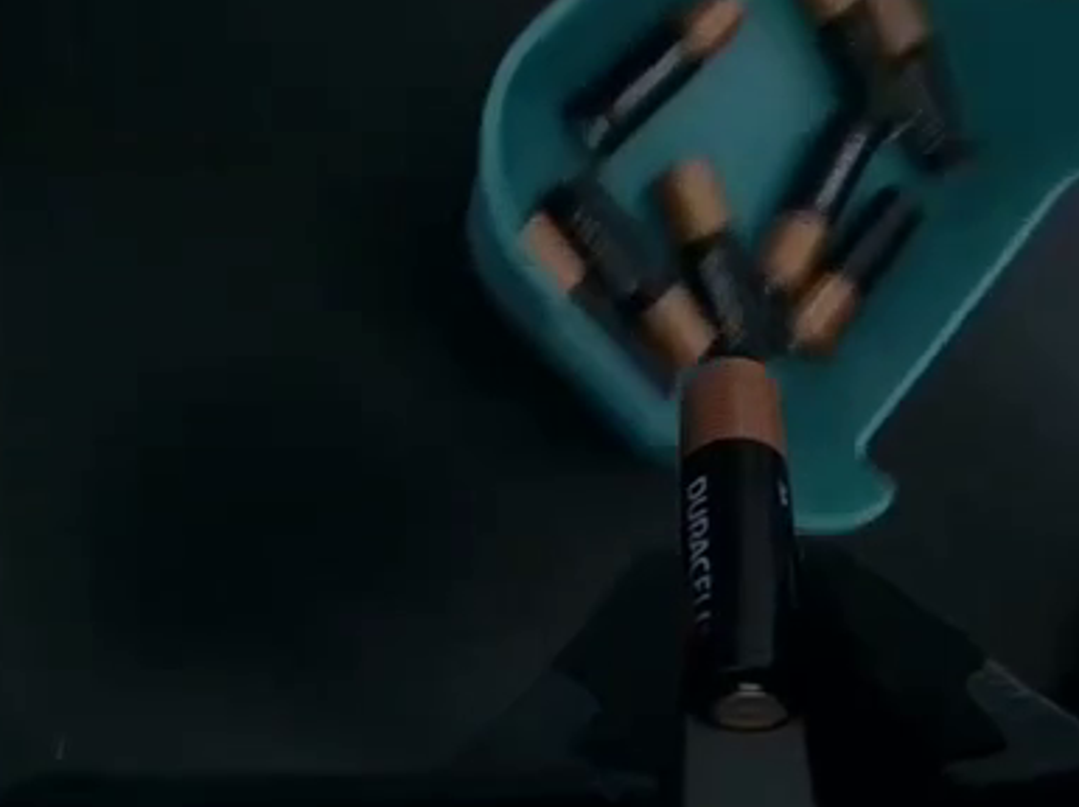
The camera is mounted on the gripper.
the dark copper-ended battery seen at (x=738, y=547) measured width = 1.2 centimetres.
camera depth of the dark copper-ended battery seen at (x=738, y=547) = 9.5 centimetres.
